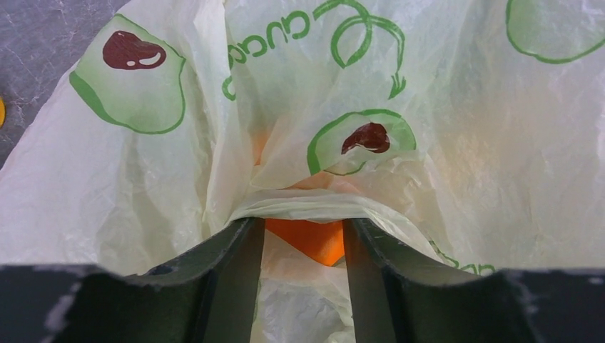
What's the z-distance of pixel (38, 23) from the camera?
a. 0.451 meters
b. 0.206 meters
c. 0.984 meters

b.

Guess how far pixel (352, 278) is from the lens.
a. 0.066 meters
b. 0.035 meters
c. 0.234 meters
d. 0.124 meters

d.

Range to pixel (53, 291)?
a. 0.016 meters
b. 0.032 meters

b.

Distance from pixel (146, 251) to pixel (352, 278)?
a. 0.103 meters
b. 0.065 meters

a.

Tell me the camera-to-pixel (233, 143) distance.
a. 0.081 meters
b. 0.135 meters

b.

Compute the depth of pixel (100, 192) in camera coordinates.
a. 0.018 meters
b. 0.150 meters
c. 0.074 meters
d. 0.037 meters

b.

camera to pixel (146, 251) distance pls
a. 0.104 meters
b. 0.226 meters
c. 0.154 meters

c.

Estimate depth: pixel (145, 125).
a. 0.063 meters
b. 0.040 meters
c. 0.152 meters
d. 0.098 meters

c.

